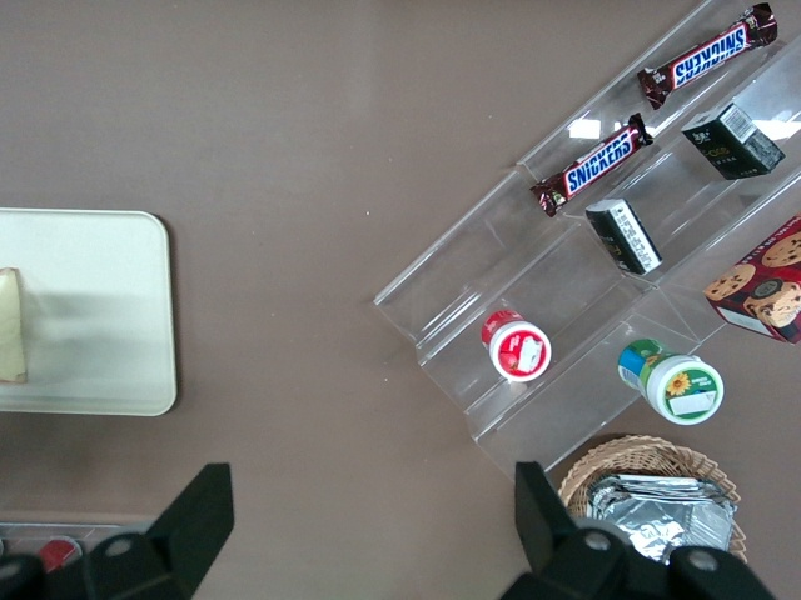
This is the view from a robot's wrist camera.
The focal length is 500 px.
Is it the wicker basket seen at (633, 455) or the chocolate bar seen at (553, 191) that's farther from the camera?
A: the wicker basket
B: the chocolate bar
A
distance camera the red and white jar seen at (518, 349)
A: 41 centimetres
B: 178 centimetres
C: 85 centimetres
A
